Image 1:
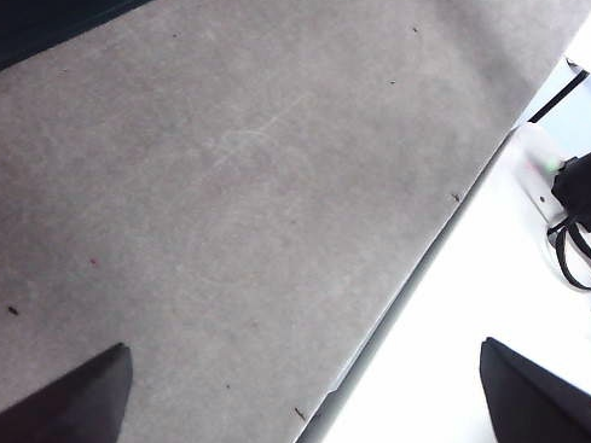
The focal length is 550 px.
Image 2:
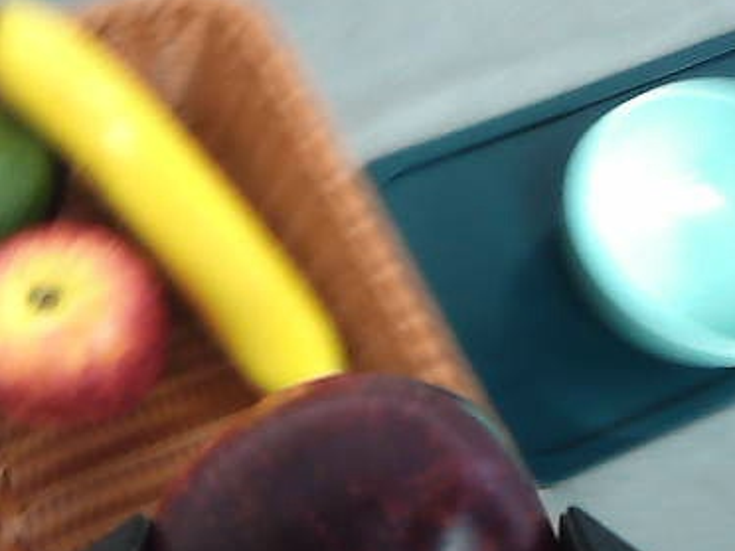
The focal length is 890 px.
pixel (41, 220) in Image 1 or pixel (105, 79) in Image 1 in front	Pixel (41, 220) in Image 1
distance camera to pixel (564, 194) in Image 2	411 mm
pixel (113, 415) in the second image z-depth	309 mm
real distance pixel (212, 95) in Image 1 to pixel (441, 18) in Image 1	267 mm
